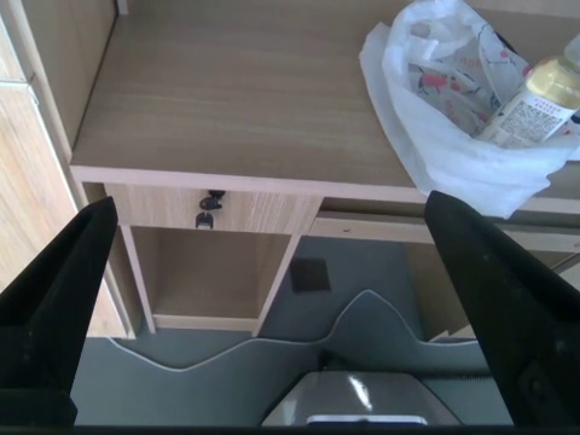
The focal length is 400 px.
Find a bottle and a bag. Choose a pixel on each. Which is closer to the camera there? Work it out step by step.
Bottle: at (555, 91), depth ≈ 40.8 cm
Bag: at (442, 70), depth ≈ 60.5 cm
Compare the depths: 40.8 < 60.5
Answer: bottle
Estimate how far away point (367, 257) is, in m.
1.202
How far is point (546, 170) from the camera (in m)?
0.423
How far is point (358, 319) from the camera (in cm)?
110.6
